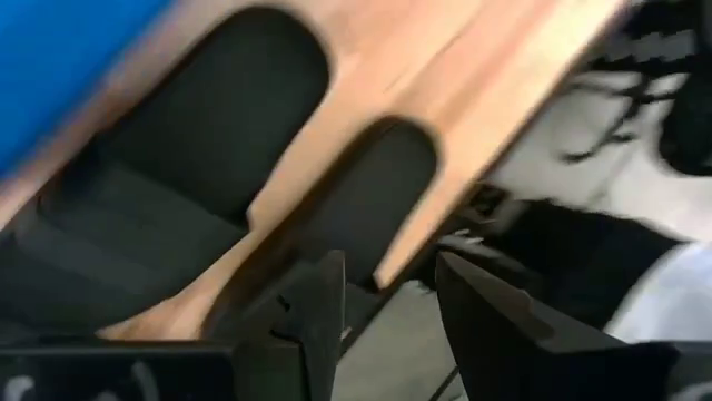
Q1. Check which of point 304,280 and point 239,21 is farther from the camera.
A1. For point 304,280 versus point 239,21, the deeper object is point 239,21.

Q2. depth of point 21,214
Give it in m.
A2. In this image, the depth of point 21,214 is roughly 0.199 m.

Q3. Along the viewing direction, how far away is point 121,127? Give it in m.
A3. The camera sees point 121,127 at a depth of 0.209 m.

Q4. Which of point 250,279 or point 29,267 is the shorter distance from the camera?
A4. Measured from the camera, the closer of point 250,279 and point 29,267 is point 29,267.

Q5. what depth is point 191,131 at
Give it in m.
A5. The range from the camera to point 191,131 is 0.226 m.

